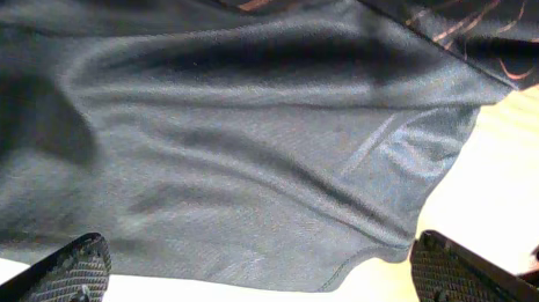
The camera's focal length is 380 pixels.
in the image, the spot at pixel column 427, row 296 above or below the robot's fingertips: below
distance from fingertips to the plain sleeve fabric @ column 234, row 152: 4 cm
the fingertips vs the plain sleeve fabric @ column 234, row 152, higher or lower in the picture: lower
